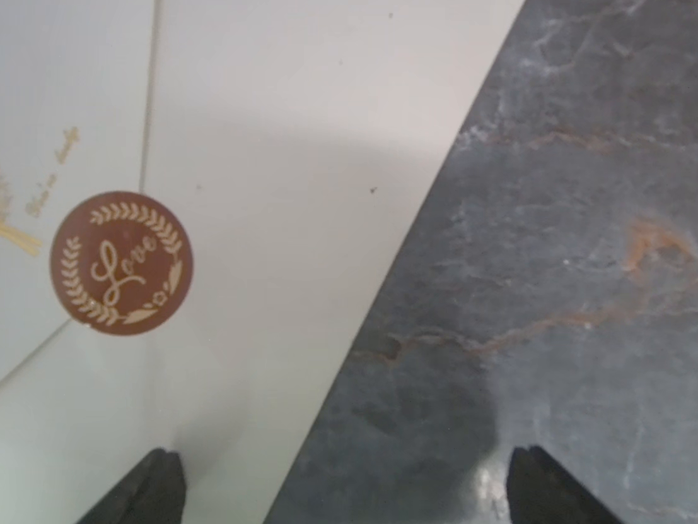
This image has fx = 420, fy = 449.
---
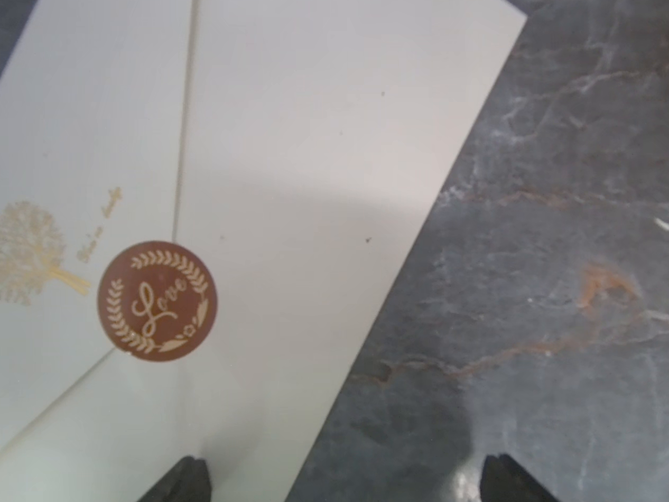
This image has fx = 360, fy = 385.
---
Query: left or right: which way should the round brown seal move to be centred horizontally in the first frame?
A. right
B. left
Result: A
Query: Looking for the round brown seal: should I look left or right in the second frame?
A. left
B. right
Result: A
